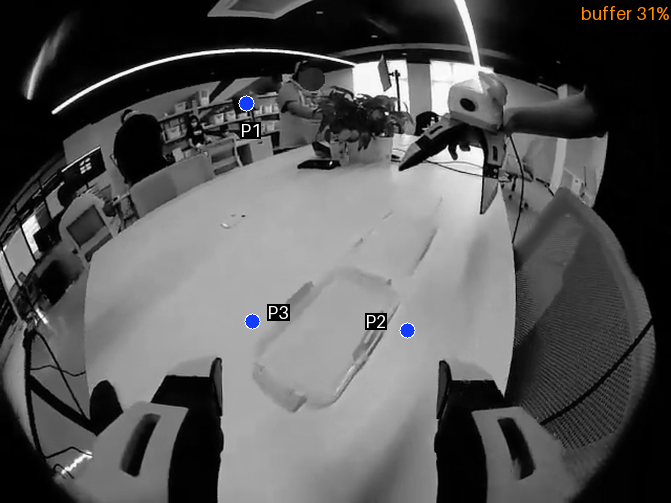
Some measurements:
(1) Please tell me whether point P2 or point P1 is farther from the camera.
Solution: point P1
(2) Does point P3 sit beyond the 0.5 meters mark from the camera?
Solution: no
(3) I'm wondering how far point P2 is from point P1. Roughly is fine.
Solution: 5.05 meters
